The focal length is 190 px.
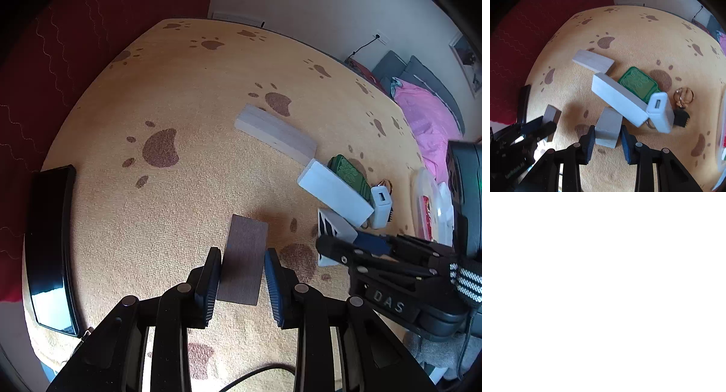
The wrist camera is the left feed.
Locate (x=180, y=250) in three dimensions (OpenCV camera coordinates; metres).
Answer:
(-0.048, 0.036, 0.140)

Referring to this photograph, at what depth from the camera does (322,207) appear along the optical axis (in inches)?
7.26

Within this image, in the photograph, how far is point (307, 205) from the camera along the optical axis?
0.589ft

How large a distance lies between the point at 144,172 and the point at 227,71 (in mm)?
182

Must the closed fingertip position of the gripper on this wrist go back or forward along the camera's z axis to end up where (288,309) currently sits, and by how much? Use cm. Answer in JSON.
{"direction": "back", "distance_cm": 6.1}

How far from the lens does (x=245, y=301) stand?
11.0 cm

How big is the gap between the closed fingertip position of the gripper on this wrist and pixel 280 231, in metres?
0.050

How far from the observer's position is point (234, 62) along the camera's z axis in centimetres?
22.2

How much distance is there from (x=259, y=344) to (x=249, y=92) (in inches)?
10.92

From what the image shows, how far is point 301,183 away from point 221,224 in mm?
85

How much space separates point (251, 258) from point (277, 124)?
0.452 feet

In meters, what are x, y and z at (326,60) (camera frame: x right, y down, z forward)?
(0.204, -0.349, 0.314)

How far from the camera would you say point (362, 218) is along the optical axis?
0.169 meters

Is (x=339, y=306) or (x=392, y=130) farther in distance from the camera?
(x=392, y=130)

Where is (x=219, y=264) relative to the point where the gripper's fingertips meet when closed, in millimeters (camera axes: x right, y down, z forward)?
(-14, 4, -17)

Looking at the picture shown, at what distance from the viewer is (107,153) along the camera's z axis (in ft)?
0.470

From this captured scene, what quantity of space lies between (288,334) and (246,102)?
25.4cm

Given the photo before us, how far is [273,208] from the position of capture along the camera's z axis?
169mm

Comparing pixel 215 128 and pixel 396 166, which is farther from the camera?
pixel 396 166

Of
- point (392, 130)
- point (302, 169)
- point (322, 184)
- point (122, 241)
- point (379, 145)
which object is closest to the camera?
point (122, 241)

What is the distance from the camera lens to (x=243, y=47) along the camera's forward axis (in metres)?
0.244

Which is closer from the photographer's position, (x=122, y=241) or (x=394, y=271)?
(x=394, y=271)

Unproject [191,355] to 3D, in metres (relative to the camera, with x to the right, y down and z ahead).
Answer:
(-0.042, 0.127, 0.115)

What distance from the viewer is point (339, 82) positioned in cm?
28.7

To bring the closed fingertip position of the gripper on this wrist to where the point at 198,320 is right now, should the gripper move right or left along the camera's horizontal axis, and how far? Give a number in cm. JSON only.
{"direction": "left", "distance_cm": 1.8}

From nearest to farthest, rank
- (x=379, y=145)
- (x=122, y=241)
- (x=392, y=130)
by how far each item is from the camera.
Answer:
(x=122, y=241) < (x=379, y=145) < (x=392, y=130)

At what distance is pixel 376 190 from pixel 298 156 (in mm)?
98
